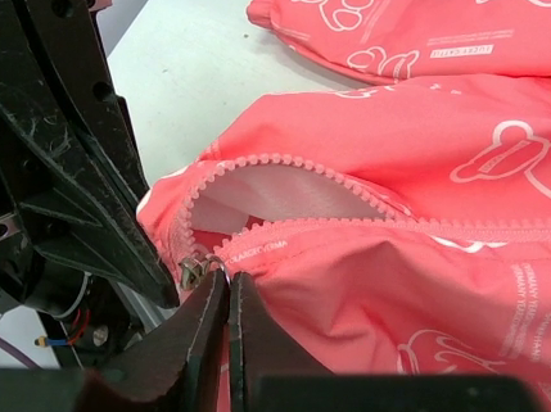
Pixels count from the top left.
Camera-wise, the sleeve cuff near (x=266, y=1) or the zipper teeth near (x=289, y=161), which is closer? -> zipper teeth
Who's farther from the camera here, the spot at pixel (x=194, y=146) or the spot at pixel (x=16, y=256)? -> spot at pixel (x=194, y=146)
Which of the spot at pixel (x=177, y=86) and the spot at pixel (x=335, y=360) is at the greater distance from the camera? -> spot at pixel (x=177, y=86)
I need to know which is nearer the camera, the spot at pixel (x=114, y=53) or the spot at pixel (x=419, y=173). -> spot at pixel (x=419, y=173)
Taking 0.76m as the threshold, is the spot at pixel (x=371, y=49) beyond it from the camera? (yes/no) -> no
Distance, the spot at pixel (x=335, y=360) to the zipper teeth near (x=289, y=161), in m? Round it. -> 0.07
